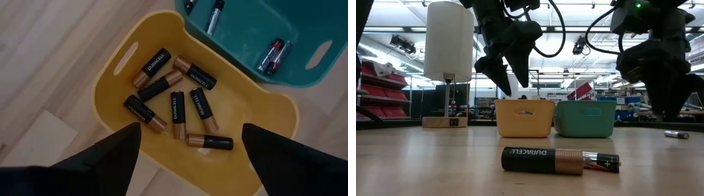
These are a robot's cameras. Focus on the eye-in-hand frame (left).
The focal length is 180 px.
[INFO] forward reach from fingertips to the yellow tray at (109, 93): 44 millimeters
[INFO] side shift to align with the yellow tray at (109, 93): left: 66 millimeters
